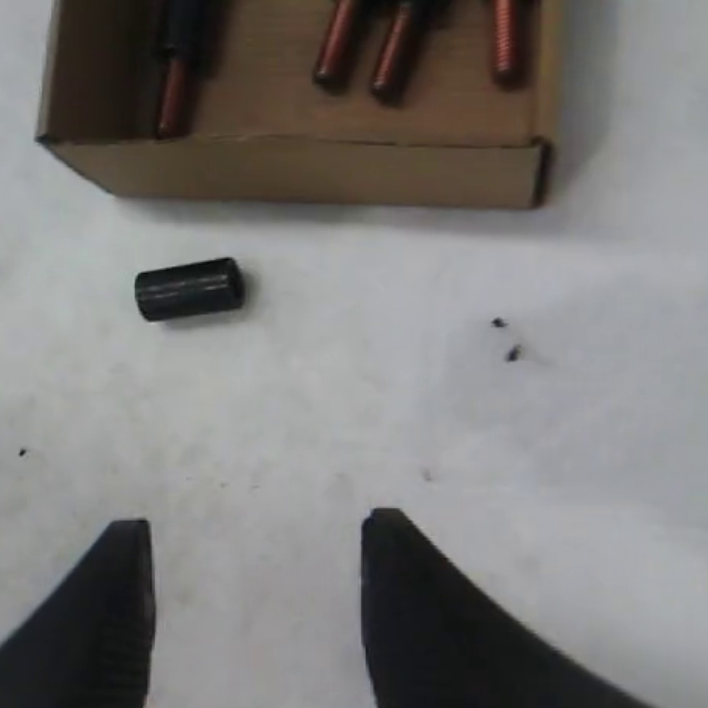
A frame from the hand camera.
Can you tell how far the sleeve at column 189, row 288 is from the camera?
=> Depth: 25.1 cm.
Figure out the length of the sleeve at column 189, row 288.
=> It measures roughly 3.6 cm.
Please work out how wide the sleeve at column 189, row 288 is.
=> I'd estimate 1.7 cm.
